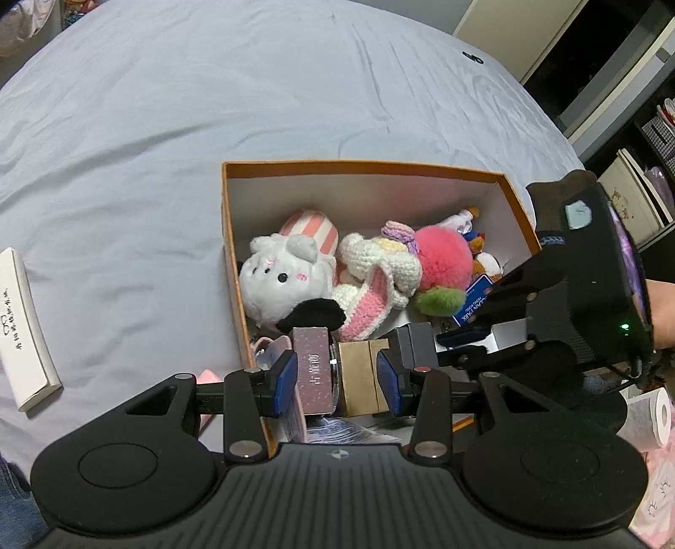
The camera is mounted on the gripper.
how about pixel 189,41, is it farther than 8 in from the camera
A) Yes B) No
A

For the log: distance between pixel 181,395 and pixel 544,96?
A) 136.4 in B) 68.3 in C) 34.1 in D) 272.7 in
A

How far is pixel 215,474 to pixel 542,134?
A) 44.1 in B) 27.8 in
A

